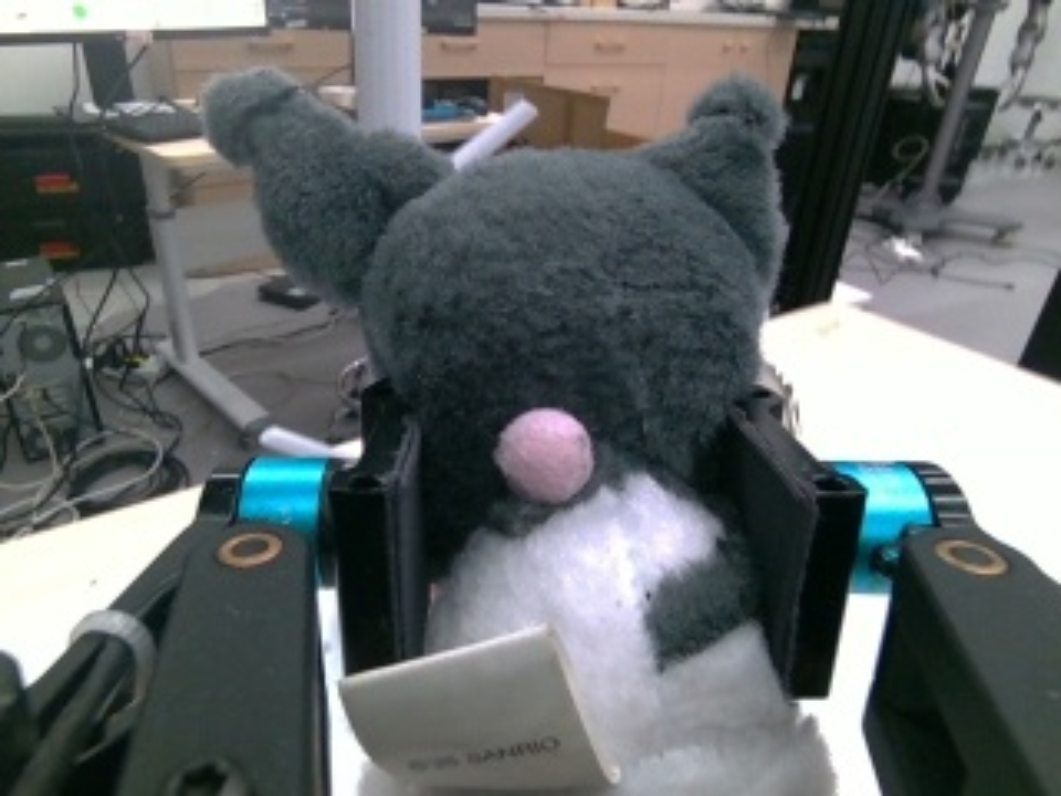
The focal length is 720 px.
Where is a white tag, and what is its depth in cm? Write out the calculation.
Position in the image: (465, 721)
Opposite edges: (374, 758), (576, 705)
Size in pixels = sqrt((576 - 374)^2 + (758 - 705)^2) = 209 px
Real size: about 2.1 cm
Depth = focal length * real size / size in pixels = 720 * 2.1 / 209 = 7.2 cm
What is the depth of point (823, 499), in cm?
7.6
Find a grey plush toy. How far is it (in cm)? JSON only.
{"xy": [555, 276], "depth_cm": 8.6}
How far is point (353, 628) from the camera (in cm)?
7.9
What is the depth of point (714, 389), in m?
0.09
